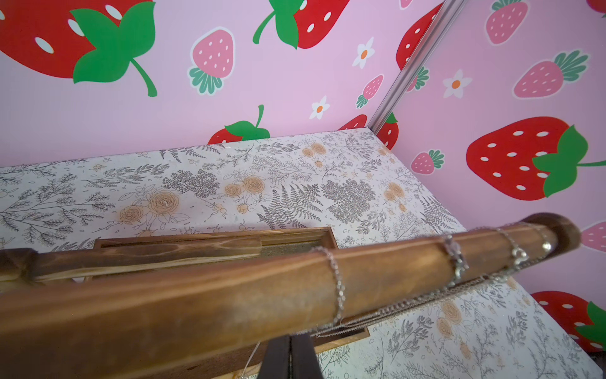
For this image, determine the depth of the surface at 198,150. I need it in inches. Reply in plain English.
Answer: The distance between the lens and the surface at 198,150 is 15.6 in.
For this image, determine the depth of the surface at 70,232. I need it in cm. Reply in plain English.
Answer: From the viewpoint of this photo, the surface at 70,232 is 25.9 cm away.
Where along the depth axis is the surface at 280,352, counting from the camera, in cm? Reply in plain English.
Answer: The surface at 280,352 appears at a camera distance of 6.8 cm.
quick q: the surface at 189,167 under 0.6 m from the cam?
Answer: Yep
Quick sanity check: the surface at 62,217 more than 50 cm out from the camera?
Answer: Nope
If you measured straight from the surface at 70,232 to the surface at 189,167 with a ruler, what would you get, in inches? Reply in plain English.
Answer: The estimated distance from the surface at 189,167 to the surface at 70,232 is 6.6 in.
